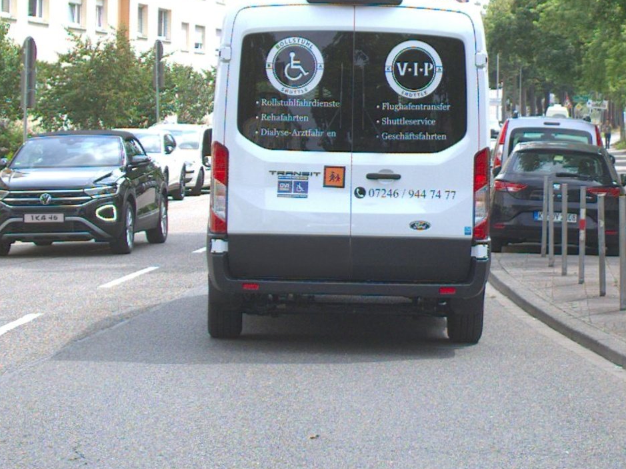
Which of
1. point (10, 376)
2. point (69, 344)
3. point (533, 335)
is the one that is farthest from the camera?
point (533, 335)

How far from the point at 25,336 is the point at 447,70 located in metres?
3.97

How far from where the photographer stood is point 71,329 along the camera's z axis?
17.5 metres

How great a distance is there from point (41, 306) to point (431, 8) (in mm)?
5784

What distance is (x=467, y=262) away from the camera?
15.2m

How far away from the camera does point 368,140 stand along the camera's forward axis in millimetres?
15222

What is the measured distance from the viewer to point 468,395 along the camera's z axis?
44.0 feet

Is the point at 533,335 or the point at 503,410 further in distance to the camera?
the point at 533,335

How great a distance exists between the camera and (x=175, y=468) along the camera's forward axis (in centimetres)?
1022

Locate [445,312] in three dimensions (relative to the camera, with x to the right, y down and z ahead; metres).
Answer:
(0.94, 0.55, 16.26)

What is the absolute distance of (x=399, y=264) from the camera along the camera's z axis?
49.8ft

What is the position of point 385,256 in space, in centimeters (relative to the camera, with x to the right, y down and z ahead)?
(48, 14, 1516)

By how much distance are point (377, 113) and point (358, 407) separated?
3.07 m

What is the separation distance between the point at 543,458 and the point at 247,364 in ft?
13.5

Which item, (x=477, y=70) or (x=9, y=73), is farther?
(x=9, y=73)

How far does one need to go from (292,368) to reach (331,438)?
3470mm

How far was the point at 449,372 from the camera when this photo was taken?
14631mm

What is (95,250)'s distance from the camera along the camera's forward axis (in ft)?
93.9

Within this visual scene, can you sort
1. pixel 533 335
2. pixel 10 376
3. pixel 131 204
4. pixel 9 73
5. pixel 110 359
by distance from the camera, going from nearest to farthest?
pixel 10 376
pixel 110 359
pixel 533 335
pixel 131 204
pixel 9 73

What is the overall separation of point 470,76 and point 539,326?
3.52m

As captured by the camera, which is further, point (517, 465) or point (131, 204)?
point (131, 204)

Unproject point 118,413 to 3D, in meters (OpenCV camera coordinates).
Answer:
(-1.04, 0.95, 12.33)

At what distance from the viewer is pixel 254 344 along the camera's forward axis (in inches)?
638
